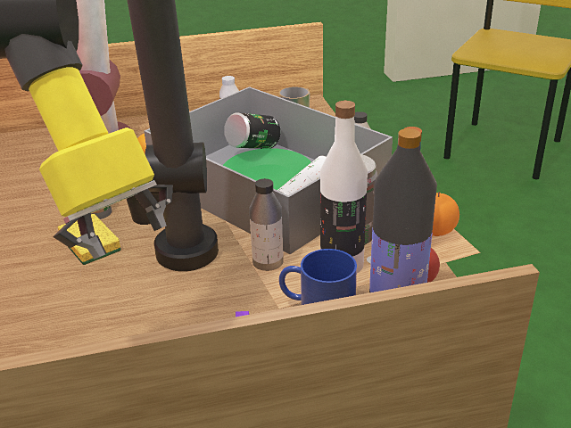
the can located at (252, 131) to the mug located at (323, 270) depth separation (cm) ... 35
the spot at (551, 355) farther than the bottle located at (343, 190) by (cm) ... 94
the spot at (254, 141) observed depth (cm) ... 151
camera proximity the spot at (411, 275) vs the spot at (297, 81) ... spot at (411, 275)
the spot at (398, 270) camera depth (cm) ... 104
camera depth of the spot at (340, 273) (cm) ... 113
